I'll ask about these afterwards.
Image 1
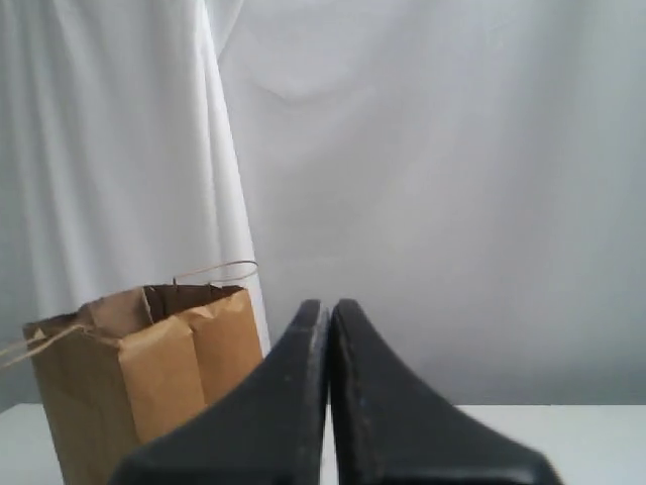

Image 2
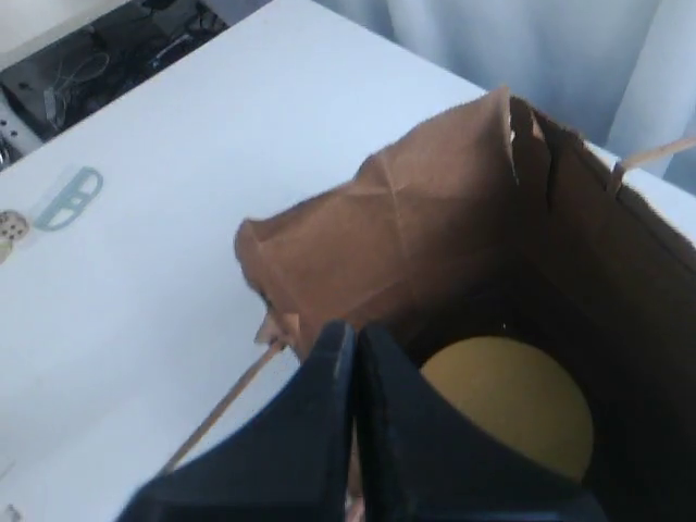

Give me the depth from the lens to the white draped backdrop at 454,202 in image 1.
31.8 in
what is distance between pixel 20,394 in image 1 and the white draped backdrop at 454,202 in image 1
50.7 in
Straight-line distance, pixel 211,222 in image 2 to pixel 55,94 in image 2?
92.1 in
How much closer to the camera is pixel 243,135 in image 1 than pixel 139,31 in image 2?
67.3 in
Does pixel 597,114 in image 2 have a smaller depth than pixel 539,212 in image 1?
yes
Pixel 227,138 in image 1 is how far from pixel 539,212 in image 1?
21.6 in
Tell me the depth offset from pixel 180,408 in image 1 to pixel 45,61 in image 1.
23.7 in
